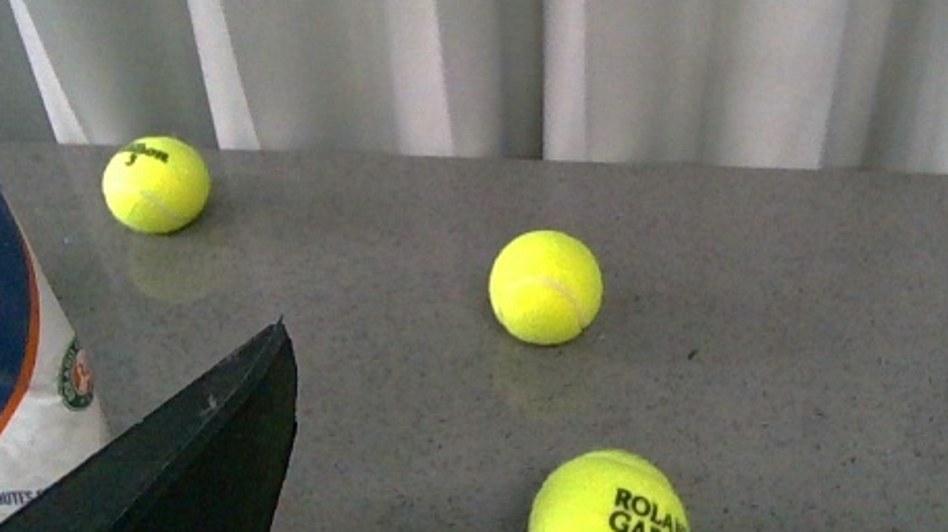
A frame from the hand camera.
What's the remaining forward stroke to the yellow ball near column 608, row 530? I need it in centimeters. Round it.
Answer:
approximately 13 centimeters
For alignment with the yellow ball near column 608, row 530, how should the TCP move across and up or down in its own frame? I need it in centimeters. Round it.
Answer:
right 1 centimeter / down 22 centimeters
